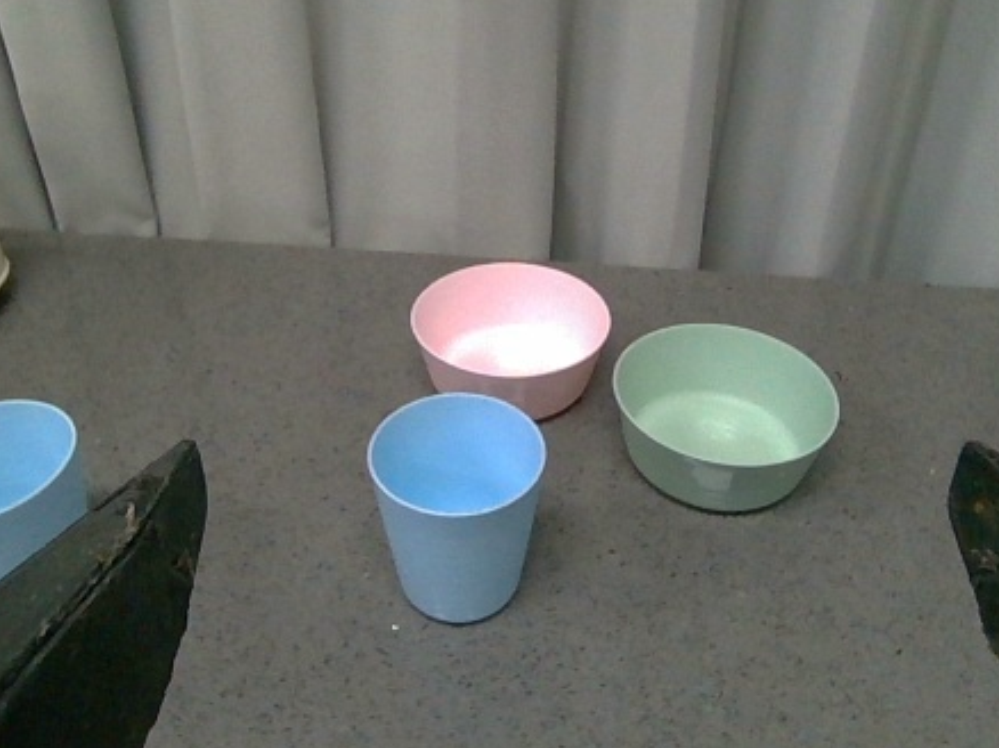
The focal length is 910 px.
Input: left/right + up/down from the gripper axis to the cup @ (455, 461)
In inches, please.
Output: 0.9 in left, then 9.1 in down
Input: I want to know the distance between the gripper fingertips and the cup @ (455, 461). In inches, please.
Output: roughly 13.5 in
